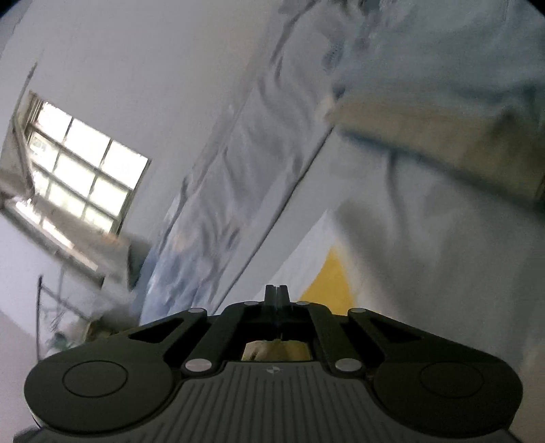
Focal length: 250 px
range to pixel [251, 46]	1087 millimetres
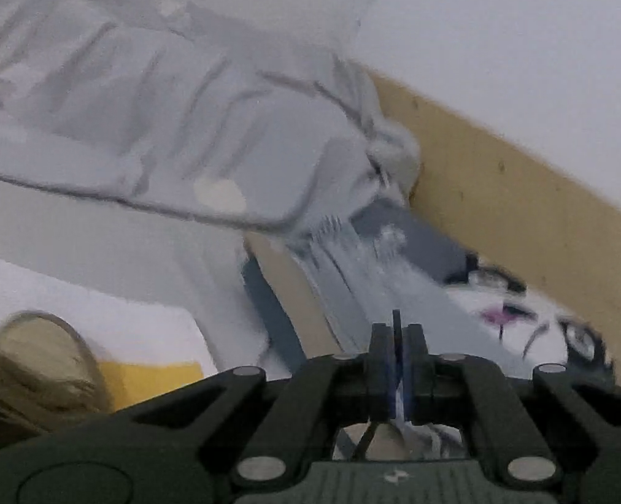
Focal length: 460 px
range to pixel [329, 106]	1096 millimetres
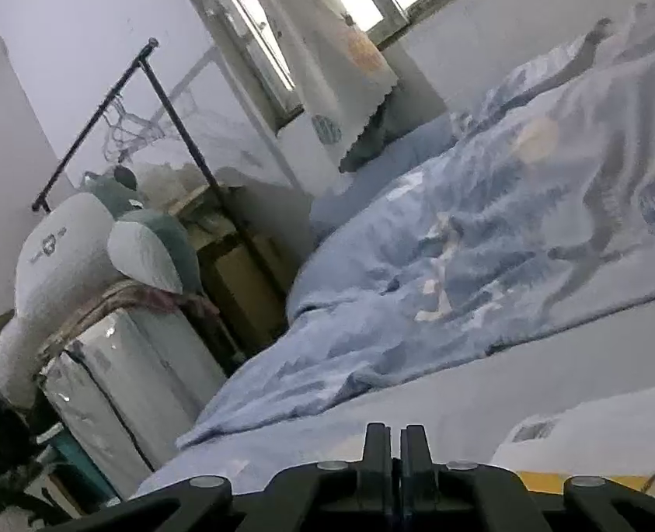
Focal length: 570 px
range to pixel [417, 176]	1208 millimetres
